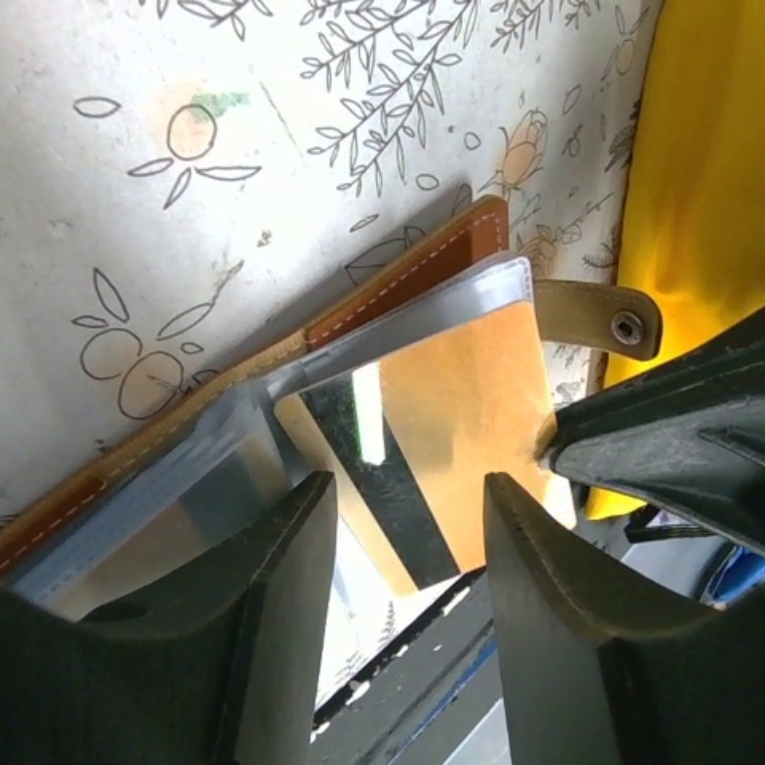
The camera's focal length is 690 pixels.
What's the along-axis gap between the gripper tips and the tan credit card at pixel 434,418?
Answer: 0.009m
